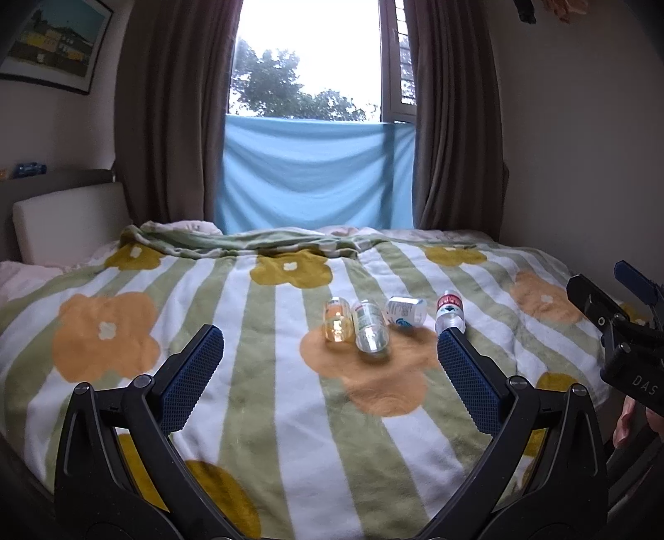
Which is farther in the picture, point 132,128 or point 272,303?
point 132,128

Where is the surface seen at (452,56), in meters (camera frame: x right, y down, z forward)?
(0.667, -1.099, 0.985)

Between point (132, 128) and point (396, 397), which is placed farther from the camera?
point (132, 128)

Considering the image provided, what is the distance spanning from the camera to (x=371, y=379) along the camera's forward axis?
37.6 centimetres

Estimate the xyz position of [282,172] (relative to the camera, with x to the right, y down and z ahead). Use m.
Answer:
(-0.257, -0.426, 1.262)

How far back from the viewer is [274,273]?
2.401ft

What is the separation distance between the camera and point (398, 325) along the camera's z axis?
1.708 feet

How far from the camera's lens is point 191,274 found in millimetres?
657

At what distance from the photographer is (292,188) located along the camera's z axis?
1.296m

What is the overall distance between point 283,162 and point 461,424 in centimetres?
128.9

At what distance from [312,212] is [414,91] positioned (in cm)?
96.6

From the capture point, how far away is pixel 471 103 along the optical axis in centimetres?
111.8

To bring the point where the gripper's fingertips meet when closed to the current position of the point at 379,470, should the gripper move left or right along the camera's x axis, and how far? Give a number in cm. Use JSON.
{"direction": "right", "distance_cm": 5.5}

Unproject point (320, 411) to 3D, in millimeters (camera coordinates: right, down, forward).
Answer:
(-17, 218, 306)

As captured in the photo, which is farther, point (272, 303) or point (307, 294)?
point (307, 294)

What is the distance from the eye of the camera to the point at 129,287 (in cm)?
48.7

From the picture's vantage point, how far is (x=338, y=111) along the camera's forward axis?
1252mm

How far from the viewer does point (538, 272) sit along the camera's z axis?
0.680 metres

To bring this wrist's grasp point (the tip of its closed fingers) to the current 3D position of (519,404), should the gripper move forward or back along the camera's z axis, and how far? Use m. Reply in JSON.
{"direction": "back", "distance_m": 0.079}

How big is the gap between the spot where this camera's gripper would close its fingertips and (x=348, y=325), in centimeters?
36.2

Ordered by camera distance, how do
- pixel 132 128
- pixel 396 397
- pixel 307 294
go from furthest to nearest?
pixel 132 128
pixel 307 294
pixel 396 397

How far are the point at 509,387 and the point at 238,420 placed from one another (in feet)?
1.106

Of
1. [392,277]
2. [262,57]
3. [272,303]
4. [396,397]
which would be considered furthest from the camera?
[262,57]

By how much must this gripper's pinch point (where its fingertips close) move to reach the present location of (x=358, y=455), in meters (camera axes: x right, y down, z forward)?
(0.031, 0.207, 0.107)

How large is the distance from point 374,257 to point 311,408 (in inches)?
23.82

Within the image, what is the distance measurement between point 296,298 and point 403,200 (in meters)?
1.030

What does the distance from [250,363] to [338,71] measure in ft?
4.774
